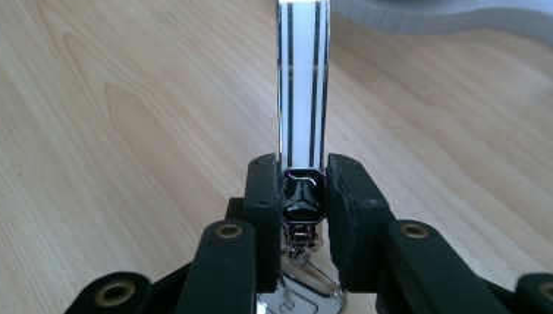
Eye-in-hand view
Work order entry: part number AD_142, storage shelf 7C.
(1) What's the distance from my viewpoint to the point @ (302, 77)?
Solution: 9.1cm
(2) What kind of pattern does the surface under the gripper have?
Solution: It has a light brown wood grain pattern.
(3) The point @ (302, 77) to point (16, 31), how far?
Solution: 24.6cm
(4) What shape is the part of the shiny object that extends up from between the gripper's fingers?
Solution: It is a long, narrow, straight strip.
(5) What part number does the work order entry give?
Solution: AD_142
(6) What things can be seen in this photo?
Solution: A black two-fingered gripper, a shiny metal object with a long strip, a wooden surface and part of a pale object at the top are in view.
